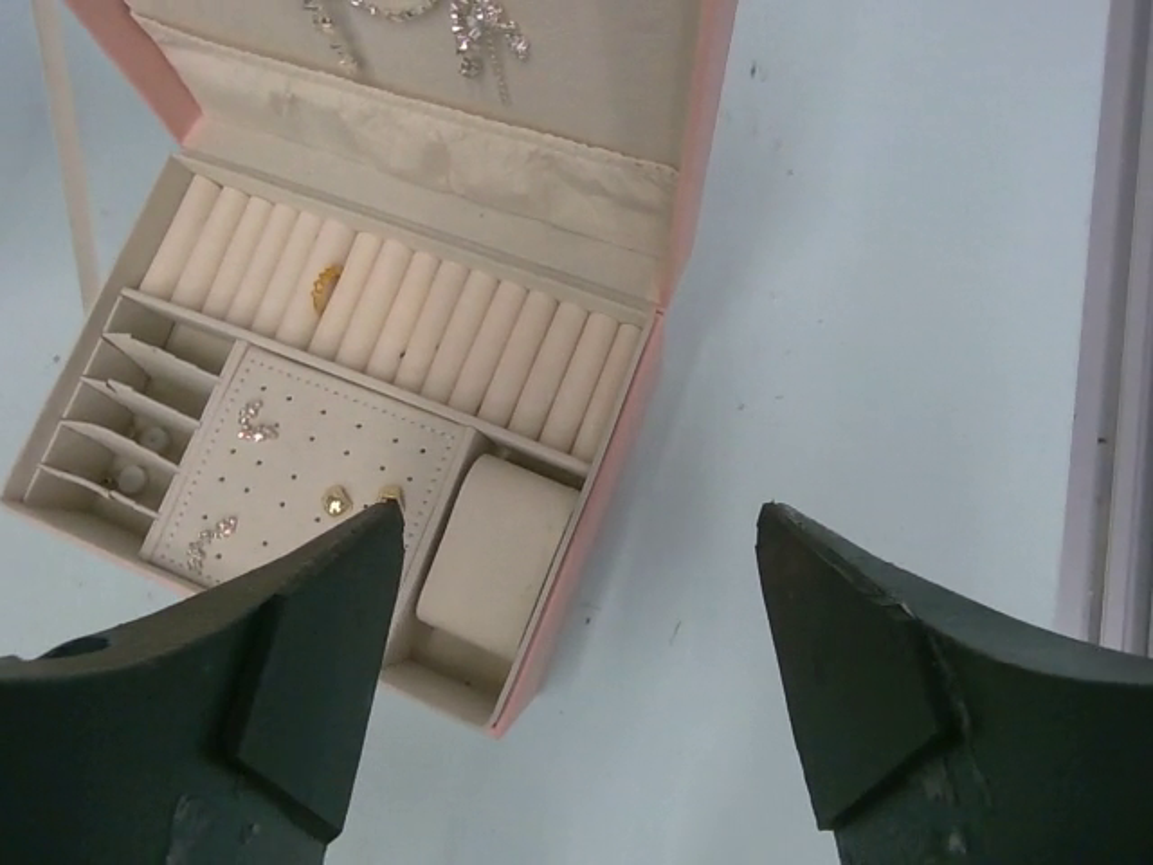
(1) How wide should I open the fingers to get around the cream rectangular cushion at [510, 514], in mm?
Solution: 41 mm or so.
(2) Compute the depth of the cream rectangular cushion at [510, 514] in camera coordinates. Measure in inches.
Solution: 10.3 in, roughly.
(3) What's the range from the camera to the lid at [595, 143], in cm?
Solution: About 22.9 cm from the camera.
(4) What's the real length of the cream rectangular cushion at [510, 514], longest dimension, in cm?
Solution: I'd put the cream rectangular cushion at [510, 514] at 6.8 cm.
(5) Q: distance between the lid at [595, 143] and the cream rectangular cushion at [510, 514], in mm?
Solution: Roughly 132 mm in a straight line.
